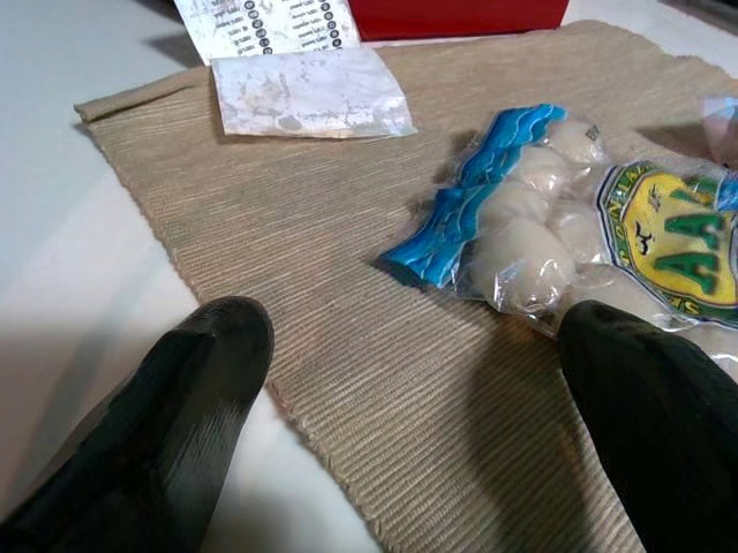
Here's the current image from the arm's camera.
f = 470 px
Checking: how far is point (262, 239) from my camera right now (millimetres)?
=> About 136 mm.
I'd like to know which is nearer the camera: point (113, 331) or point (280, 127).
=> Point (113, 331), I think.
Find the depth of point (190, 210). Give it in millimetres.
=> It's 140 mm away.
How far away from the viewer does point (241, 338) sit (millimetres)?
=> Roughly 87 mm.
